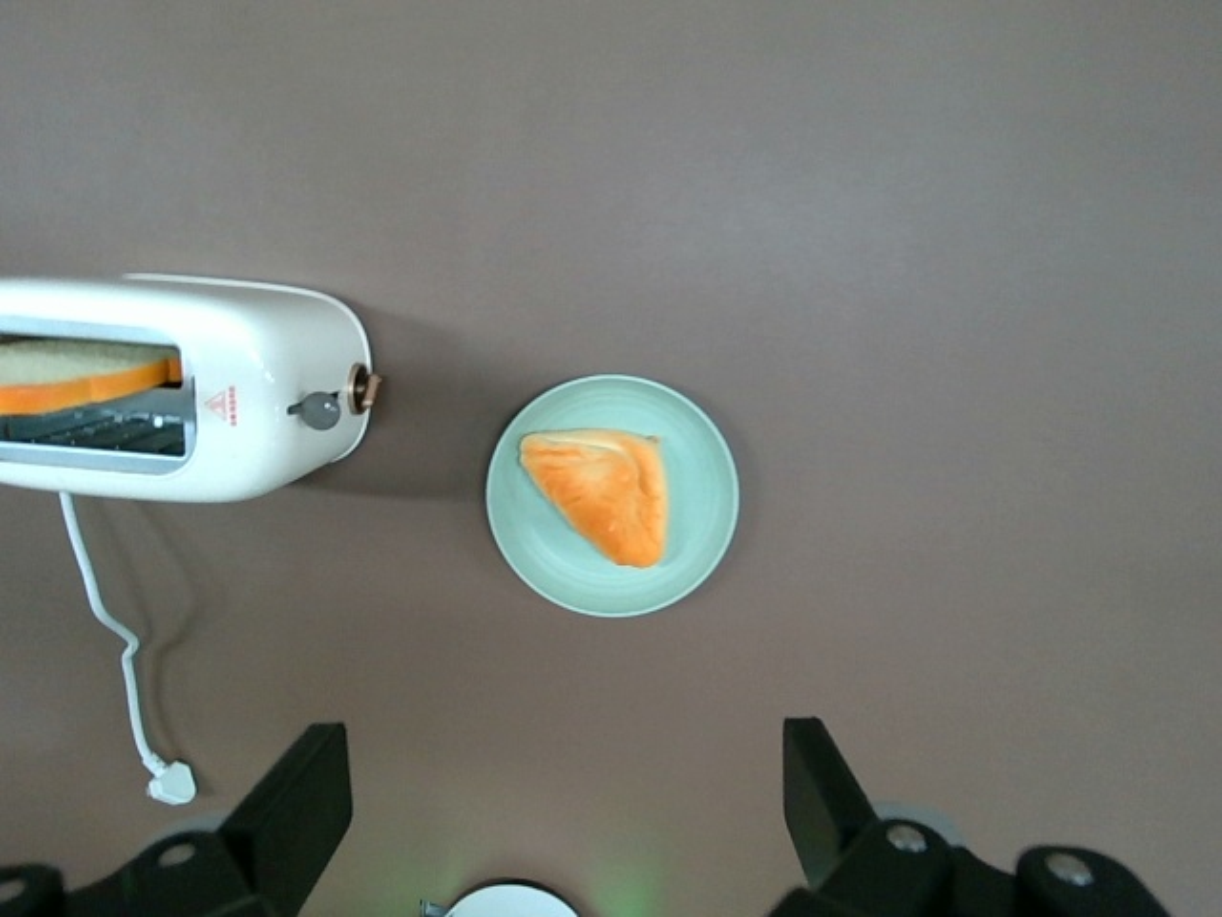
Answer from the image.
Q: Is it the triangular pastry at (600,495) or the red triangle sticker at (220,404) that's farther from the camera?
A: the triangular pastry
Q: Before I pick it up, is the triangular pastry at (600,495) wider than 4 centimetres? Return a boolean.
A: true
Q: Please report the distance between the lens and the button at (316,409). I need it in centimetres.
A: 44.9 centimetres
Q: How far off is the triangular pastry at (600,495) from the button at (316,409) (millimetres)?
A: 209 millimetres
